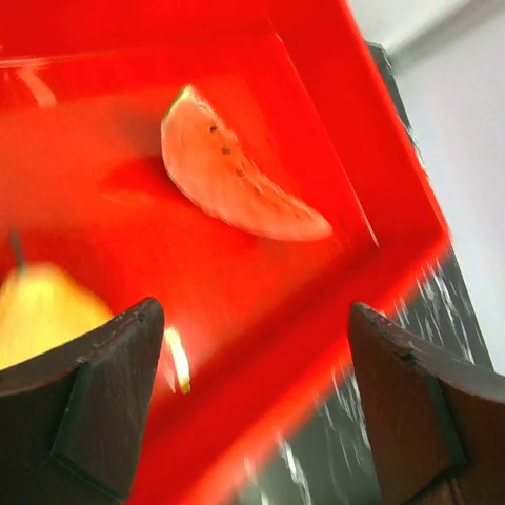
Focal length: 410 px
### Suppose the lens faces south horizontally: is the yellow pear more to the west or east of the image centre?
East.

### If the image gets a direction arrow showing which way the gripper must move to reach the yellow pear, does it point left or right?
Left.

